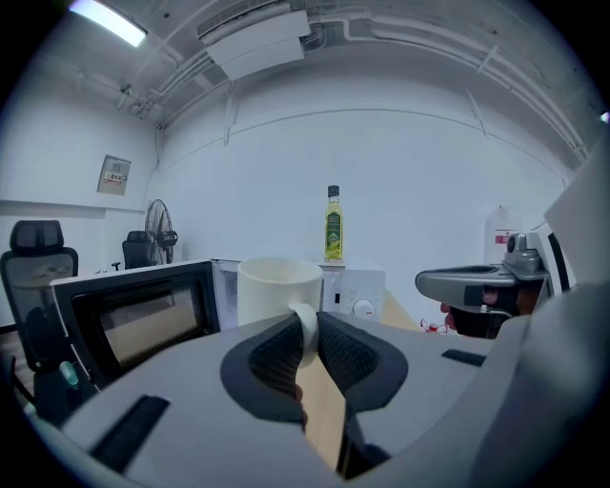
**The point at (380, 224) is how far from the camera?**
~35.9 in.

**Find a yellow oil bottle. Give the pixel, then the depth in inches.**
(333, 224), 15.1 in

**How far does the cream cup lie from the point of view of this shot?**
~4.3 in.

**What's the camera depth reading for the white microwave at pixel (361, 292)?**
~10.2 in.

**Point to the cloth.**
I can't spot any cloth.

